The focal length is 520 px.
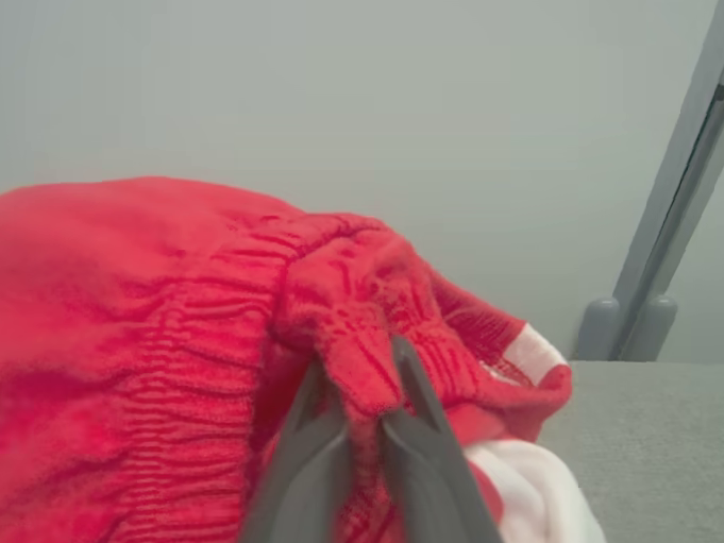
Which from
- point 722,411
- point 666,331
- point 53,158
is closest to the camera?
point 722,411

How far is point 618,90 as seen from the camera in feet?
1.66

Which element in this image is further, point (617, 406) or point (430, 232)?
point (430, 232)

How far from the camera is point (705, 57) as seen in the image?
49.1 centimetres

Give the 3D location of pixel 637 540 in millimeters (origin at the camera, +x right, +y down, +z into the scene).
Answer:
(117, 114, 207)

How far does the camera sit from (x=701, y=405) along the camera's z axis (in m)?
0.29

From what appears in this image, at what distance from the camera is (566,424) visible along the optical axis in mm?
269

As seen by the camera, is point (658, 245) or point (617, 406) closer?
point (617, 406)

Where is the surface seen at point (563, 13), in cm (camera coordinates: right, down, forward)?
(18.0, -22.9, 47.4)

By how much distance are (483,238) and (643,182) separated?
0.579 feet

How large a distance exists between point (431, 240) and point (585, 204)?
169mm

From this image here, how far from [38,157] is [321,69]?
305 millimetres

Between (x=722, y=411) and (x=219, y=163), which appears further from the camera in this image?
(x=219, y=163)

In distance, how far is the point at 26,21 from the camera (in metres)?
0.48

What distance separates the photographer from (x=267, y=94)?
1.680 feet

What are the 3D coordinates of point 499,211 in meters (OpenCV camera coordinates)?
(0.148, -0.063, 0.567)

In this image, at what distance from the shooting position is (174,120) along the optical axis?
0.53 metres

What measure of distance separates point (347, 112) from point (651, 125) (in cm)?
30.3

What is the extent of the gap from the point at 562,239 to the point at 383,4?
305mm

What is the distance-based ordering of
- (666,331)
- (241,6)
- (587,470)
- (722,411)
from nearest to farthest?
(587,470)
(722,411)
(241,6)
(666,331)

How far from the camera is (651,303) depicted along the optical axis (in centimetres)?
61.9

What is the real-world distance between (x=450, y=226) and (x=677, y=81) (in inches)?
10.12

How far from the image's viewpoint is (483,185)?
0.55 meters
